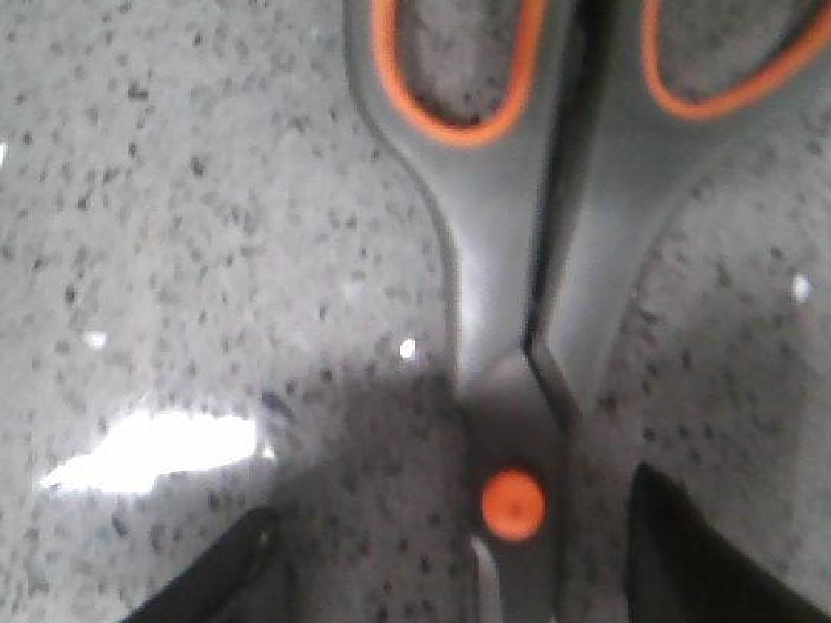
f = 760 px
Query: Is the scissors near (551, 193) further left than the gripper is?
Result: No.
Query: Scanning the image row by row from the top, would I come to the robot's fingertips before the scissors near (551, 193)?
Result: No.
